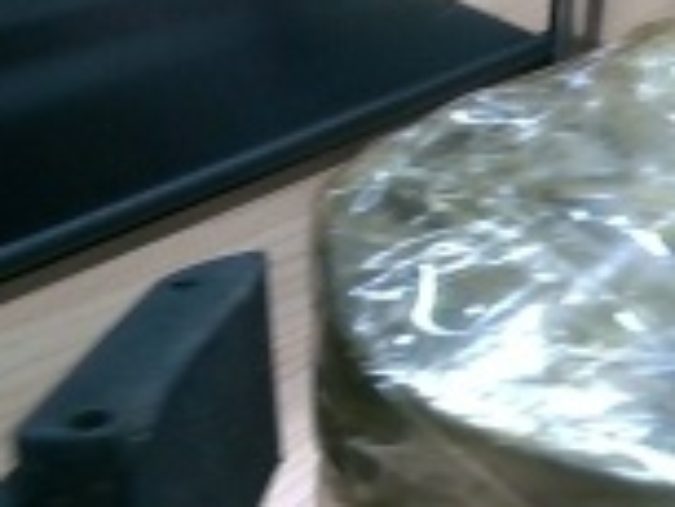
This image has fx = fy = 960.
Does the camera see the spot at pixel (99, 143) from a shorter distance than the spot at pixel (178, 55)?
yep
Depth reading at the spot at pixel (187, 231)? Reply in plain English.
24.6 cm, roughly.
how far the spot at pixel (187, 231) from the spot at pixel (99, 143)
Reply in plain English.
3.6 cm
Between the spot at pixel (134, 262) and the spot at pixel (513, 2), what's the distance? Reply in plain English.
~17.1 cm
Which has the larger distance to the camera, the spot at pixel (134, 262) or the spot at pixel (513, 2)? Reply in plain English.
The farther one is the spot at pixel (513, 2).
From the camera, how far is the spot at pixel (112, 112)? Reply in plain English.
Somewhere near 27.4 cm.
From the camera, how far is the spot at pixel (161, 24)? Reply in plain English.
Its depth is about 31.9 cm.
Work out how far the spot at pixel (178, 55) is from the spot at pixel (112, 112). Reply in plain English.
Looks like 3.7 cm.
